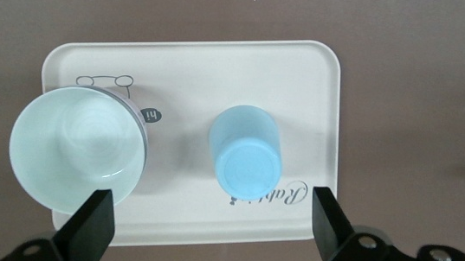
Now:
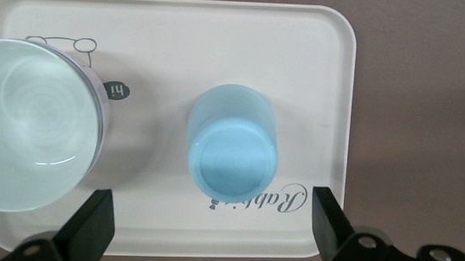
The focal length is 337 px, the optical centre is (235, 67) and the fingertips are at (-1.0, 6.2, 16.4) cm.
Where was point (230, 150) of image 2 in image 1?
[246, 162]
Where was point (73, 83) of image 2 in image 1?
[118, 113]
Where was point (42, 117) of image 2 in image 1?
[96, 141]
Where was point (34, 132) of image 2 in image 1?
[90, 152]
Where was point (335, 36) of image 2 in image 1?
[324, 63]
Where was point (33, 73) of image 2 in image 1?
[86, 107]
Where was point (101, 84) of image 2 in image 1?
[139, 111]
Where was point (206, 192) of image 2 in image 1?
[229, 193]
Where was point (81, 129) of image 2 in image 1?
[127, 148]
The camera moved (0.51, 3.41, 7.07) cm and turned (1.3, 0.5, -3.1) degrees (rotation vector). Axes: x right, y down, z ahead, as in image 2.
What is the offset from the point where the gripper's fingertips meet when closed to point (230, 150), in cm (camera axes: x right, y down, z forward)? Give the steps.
Match in image 1: (246, 162)
Lens distortion: small
Corrected for the turn = (246, 162) rotated by (-1.3, -0.5, 3.1) degrees = (238, 171)
Parallax in y = 171 − 150 = 21 px
Pixels from centre = 171 − 67 = 104 px
Depth = (focal length × move down − pixels from centre × move ahead) / parallax = (337 × 3.41 − 104 × 7.07) / 21 = (1149.17 − 735.28) / 21 = 413.89 / 21 = 19.7 cm
Right of the camera = (x − centre x) × depth / focal length = (230 − 235) × 19.7 / 337 = -0.3 cm
Down from the camera = (y − centre y) × depth / focal length = (150 − 67) × 19.7 / 337 = 4.9 cm
From the fingertips = (right, down, depth) − fingertips = (-0.3, 4.9, 19.7) − (-1.0, 6.2, 16.4) = (0.7, -1.3, 3.3) cm
Would closing now pinch that exact spot? no
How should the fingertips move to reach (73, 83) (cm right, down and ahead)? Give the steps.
Match in image 1: (118, 113)
Lens distortion: small
Corrected for the turn = (118, 113) rotated by (-1.3, -0.5, 3.1) degrees = (112, 114)
Parallax in x = 112 − 73 = 39 px
Pixels from centre = 112 − 235 = -123 px
Depth = (focal length × move right − pixels from centre × move ahead) / parallax = (337 × 0.51 − (-123) × 7.07) / 39 = (171.87 − (-869.61)) / 39 = 1041.48 / 39 = 26.7 cm
Right of the camera ≈ -13.0 cm
Down from the camera ≈ 1.3 cm
From the fingertips = (right, down, depth) − fingertips = (-13.0, 1.3, 26.7) − (-1.0, 6.2, 16.4) = (-12.0, -4.9, 10.3) cm
Would closing now pinch that exact spot? no
